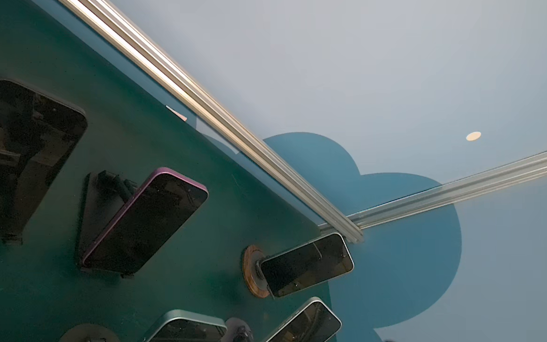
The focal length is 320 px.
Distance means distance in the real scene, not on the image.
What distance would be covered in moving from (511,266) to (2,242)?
863 millimetres

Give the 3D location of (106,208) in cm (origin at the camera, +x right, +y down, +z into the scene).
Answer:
(-21.0, 4.4, 36.5)

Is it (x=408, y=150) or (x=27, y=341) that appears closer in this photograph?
(x=27, y=341)

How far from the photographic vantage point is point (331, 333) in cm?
45.2

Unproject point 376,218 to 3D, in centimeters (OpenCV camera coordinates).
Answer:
(25.7, 11.8, 87.5)

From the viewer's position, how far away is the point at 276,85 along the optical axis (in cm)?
54.8

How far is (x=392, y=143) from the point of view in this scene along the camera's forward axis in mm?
690

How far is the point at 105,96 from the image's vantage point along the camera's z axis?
0.431 meters

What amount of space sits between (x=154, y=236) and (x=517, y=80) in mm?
612

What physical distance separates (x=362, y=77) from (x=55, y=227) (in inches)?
19.51

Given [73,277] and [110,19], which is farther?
[110,19]

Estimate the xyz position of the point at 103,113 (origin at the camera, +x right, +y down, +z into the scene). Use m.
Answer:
(-0.245, -0.077, 0.419)

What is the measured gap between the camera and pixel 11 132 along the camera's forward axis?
0.664ft

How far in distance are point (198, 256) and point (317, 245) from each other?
0.193 m

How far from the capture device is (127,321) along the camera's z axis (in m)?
0.348

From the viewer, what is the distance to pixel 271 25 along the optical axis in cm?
46.4

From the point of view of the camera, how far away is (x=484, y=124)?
26.23 inches

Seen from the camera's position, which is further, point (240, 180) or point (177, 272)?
point (240, 180)

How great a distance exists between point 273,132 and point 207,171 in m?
0.152

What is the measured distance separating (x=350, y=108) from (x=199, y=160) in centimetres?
28.9

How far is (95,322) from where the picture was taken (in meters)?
0.317

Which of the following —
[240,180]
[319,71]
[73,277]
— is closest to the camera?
[73,277]

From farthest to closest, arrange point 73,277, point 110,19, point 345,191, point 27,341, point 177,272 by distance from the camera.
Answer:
point 345,191, point 177,272, point 110,19, point 73,277, point 27,341
